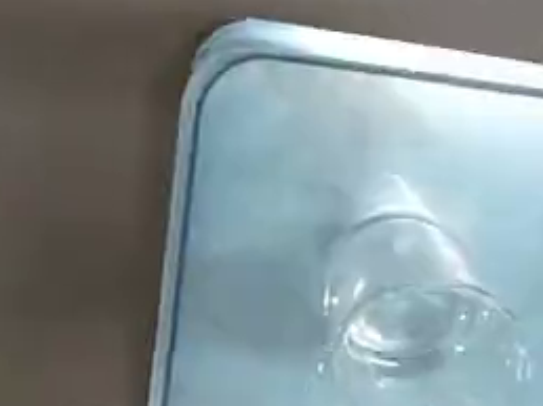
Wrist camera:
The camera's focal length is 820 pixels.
Question: How far do you reckon point column 518, row 219 is from the white electronic scale at column 396, row 297 in centimeters?
Answer: Somewhere around 4.5 centimeters.

Question: Find the real distance, not the image one, between point column 365, row 179 and point column 381, row 70. Use centimeters.
Answer: Estimated: 3.3 centimeters.

Question: Out of point column 365, row 179 and point column 55, row 293, which one is the farther away?
Answer: Point column 55, row 293 is farther.

Question: For this image, determine the depth of the white electronic scale at column 396, row 297. Use centimeters.
Answer: That's 25.6 centimeters.

Question: How far is point column 249, row 28 from where the picture was taken in centimeters?
Answer: Estimated at 24.5 centimeters.

Question: how far away is point column 226, row 337 from the camera in this shot
Use centimeters.
Answer: That's 26.2 centimeters.

Question: What's the depth of point column 518, row 219 in this frame in centimeters?
Answer: That's 24.9 centimeters.

